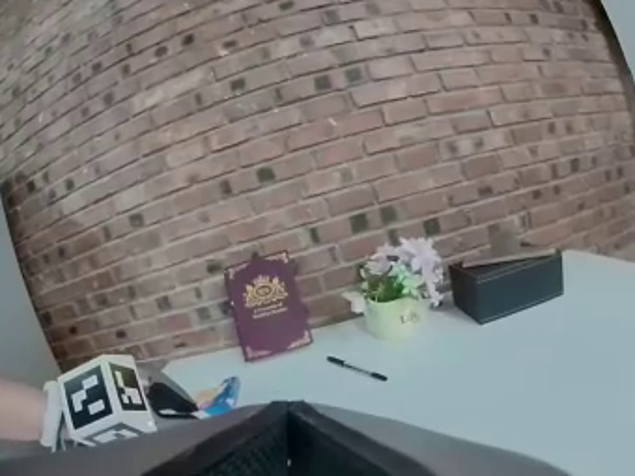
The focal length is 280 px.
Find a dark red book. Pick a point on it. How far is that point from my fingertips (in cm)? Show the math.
Where the fingertips would meet: pixel (274, 393), depth ~ 10.7 cm
Dark red book: pixel (269, 314), depth ~ 60.8 cm
Ahead = object depth - fingertip depth = 60.8 - 10.7 = 50.1 cm
Right of the fingertips ~ -4.1 cm
Down from the fingertips ~ 6.4 cm
Distance = sqrt(ahead**2 + right**2 + down**2) = sqrt(50.1**2 + (-4.1)**2 + 6.4**2) = 50.7 cm
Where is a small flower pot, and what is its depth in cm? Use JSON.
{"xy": [393, 320], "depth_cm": 52.6}
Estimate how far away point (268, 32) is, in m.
0.588
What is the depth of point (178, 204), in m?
0.673
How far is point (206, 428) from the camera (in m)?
0.083
